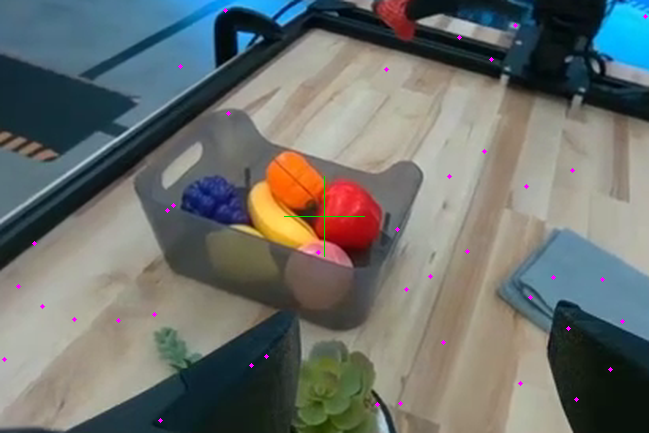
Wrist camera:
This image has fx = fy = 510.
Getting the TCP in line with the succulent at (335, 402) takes 3 cm to the left and 12 cm down.
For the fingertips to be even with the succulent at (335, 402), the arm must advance 13 cm.
